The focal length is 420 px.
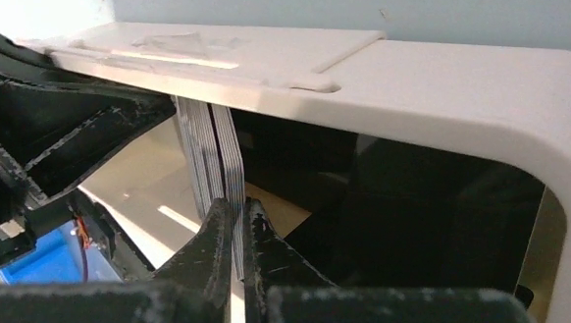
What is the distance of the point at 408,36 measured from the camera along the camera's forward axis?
0.14 metres

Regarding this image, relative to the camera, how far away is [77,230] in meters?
0.59

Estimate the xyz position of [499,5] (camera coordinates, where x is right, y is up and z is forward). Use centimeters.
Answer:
(5.5, 4.1, 11.5)

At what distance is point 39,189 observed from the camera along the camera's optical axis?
18.5 centimetres

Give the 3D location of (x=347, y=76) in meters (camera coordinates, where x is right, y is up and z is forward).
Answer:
(0.014, 0.020, 0.101)

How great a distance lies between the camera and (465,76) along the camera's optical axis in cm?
9.4

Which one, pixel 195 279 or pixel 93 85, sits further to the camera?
pixel 93 85

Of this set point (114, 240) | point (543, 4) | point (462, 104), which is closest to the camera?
point (462, 104)

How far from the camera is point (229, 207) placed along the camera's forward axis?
0.436 ft

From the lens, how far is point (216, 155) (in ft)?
0.51

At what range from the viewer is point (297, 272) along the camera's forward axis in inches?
3.36

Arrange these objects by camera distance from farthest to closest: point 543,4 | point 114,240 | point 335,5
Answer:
point 114,240 → point 335,5 → point 543,4

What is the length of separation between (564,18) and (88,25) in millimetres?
274

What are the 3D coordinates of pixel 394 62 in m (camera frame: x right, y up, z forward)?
(0.027, 0.025, 0.110)

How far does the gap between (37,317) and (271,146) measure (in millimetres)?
159

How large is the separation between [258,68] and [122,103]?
0.362ft

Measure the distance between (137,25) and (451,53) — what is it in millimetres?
170

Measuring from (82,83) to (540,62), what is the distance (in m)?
0.17

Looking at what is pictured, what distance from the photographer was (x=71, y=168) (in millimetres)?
198

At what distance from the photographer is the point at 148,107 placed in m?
0.21

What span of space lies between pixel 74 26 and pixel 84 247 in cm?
37.5

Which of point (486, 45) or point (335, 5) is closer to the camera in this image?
point (486, 45)

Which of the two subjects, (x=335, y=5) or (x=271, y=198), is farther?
(x=271, y=198)
